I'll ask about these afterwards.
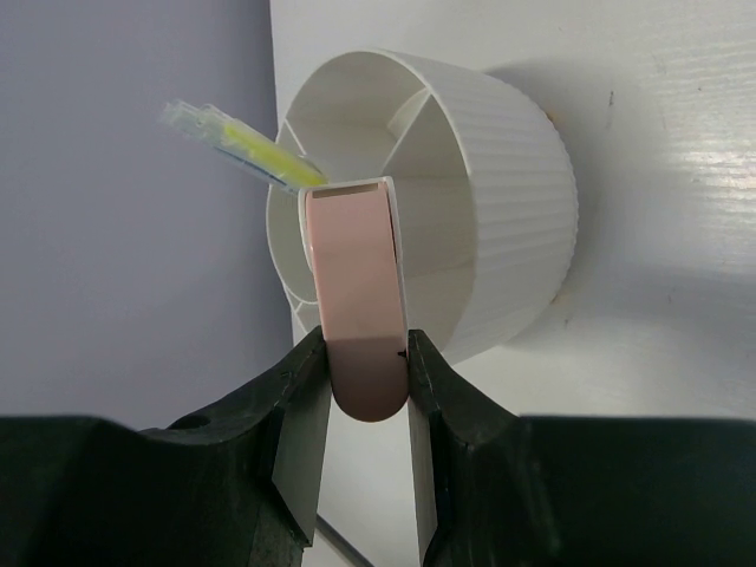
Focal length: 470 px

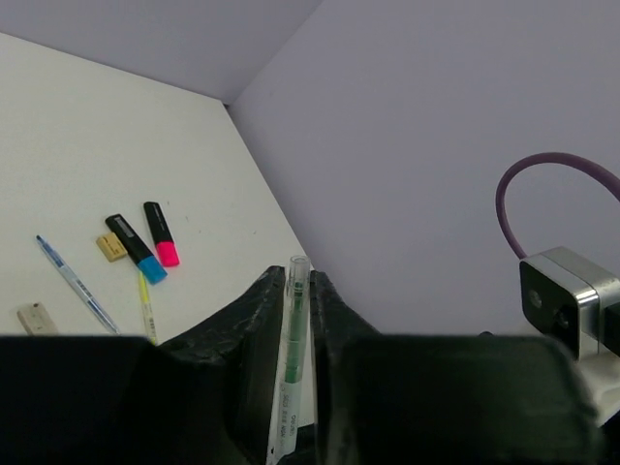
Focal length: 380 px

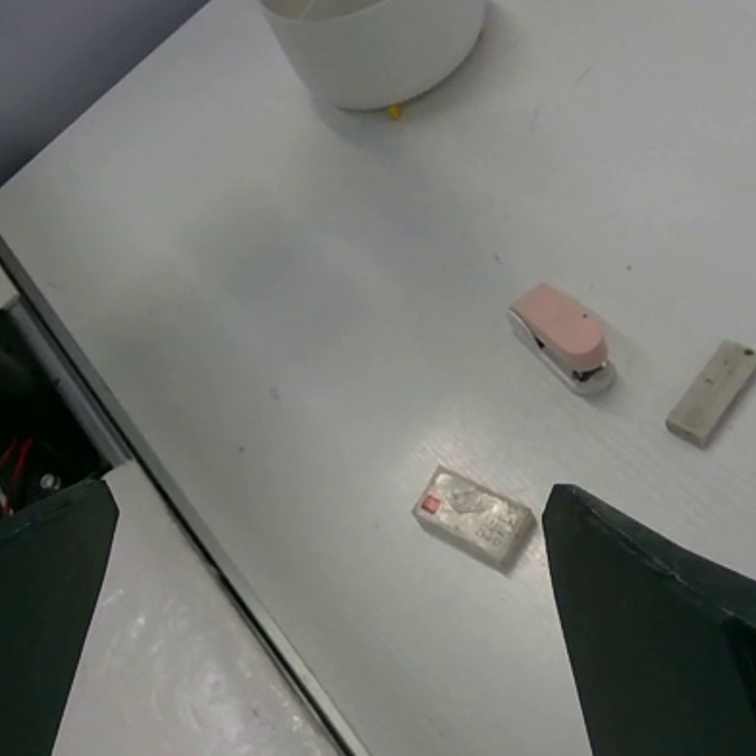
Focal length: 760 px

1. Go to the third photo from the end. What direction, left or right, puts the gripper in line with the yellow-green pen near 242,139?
The answer is left.
